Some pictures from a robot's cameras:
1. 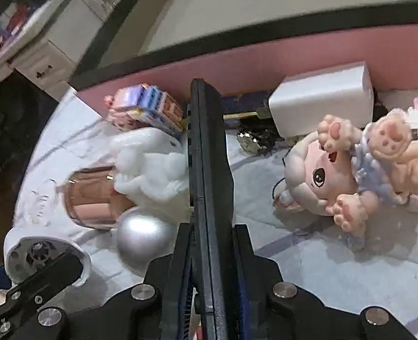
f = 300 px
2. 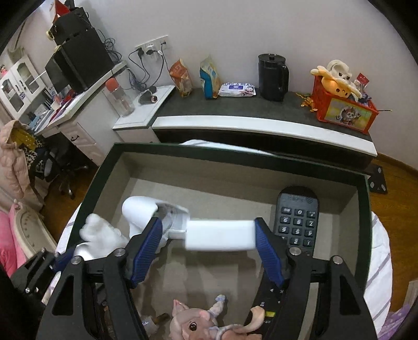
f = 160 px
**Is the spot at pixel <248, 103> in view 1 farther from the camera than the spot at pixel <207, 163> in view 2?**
yes

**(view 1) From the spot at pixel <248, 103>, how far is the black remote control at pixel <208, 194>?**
4.2 in

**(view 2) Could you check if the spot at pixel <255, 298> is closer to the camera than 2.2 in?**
no

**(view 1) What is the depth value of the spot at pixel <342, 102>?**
5.2 in

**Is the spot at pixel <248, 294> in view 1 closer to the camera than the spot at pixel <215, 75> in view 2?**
yes

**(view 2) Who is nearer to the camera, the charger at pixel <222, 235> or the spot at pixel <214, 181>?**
the charger at pixel <222, 235>

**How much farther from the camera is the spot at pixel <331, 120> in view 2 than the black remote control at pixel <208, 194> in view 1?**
17.6 in

